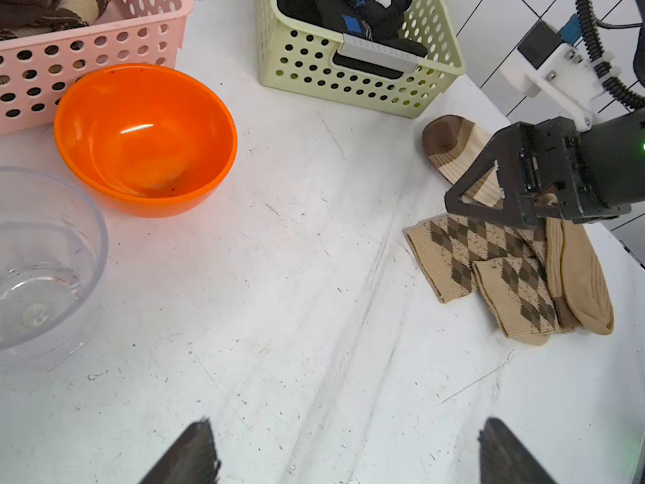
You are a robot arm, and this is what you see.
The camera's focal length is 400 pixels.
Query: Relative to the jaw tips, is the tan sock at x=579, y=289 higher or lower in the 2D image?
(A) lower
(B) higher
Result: B
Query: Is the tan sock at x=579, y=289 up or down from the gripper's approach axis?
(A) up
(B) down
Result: B
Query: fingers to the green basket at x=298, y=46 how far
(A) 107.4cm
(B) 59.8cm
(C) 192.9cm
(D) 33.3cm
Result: D
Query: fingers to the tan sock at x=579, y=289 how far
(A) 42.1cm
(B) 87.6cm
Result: A
